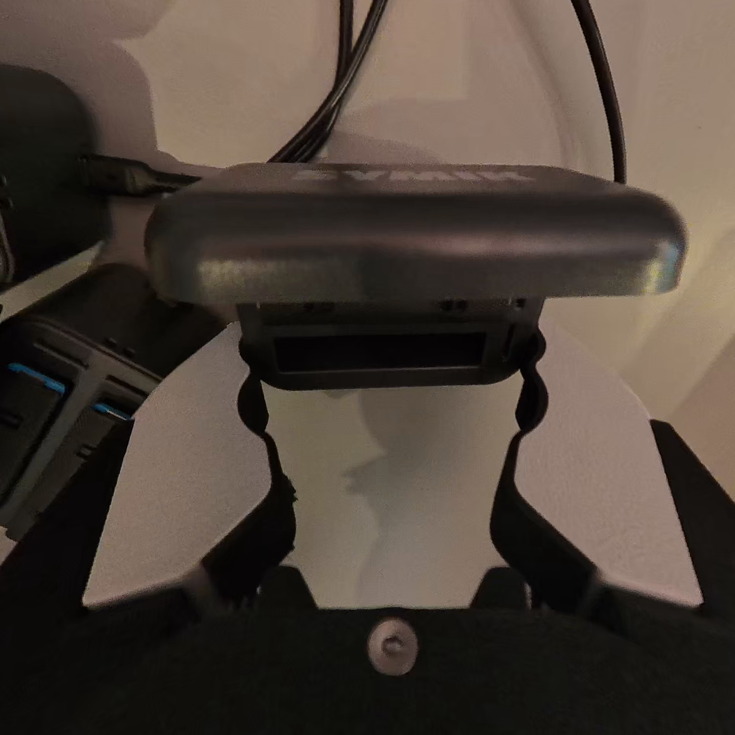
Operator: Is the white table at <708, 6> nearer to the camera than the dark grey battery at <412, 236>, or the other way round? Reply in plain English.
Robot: I'd say the dark grey battery.
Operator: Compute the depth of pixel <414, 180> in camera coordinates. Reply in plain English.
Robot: 0.075 metres or so.
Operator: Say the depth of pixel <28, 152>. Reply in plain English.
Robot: Around 0.100 metres.
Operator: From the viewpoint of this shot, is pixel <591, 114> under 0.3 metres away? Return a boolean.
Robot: true
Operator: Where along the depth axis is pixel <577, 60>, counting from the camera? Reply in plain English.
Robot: It's 0.120 metres away.
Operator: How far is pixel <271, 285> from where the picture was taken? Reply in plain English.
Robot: 0.066 metres or so.
